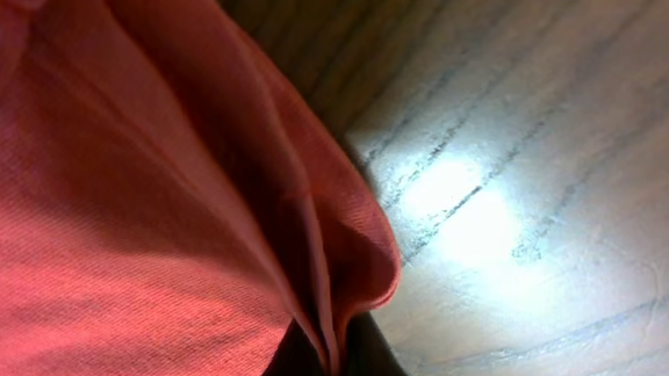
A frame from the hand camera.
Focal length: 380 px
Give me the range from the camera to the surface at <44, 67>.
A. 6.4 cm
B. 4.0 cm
A. 6.4 cm
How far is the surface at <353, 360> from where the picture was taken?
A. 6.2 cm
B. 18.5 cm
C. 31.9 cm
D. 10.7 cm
A. 6.2 cm
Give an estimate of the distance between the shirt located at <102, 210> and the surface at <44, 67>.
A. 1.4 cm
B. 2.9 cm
B. 2.9 cm
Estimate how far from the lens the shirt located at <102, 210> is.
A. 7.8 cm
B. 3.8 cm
A. 7.8 cm
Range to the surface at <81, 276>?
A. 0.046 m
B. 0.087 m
B. 0.087 m
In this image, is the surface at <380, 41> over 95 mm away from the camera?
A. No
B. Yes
A. No
